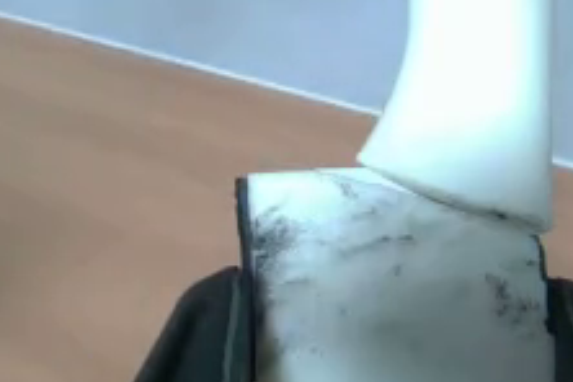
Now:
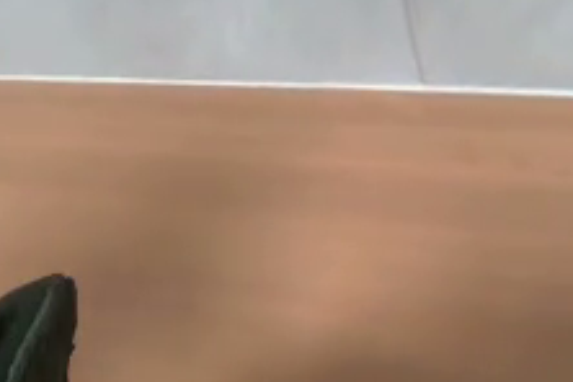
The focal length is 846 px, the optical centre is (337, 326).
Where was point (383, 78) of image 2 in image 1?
hidden
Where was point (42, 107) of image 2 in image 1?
[142, 81]
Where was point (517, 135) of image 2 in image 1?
out of view
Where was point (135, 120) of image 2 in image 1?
[234, 116]
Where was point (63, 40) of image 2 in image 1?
[183, 24]
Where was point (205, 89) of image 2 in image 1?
[309, 102]
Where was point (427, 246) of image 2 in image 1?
hidden
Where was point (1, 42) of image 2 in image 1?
[119, 11]
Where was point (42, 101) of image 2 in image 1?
[142, 77]
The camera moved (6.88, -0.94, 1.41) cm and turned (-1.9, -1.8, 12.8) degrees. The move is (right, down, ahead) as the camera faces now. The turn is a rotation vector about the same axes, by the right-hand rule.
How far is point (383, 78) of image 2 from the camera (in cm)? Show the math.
In image 1: hidden, so can't triangulate
Estimated depth ≈ 66.9 cm
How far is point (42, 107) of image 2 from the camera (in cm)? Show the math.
In image 1: (142, 81)
Lens distortion: small
With the camera's turn undone = (142, 81) rotated by (1.9, 1.8, -12.8) degrees = (115, 99)
Shift in x = 115 - 42 = 73 px
Pixels from centre = 115 - 337 = -222 px
Depth = (focal length · move right - pixels from centre · move ahead) / shift = (846 · 6.88 - (-222) · 1.41) / 73 = (5820.48 - (-313.02)) / 73 = 6133.5 / 73 = 84.0 cm
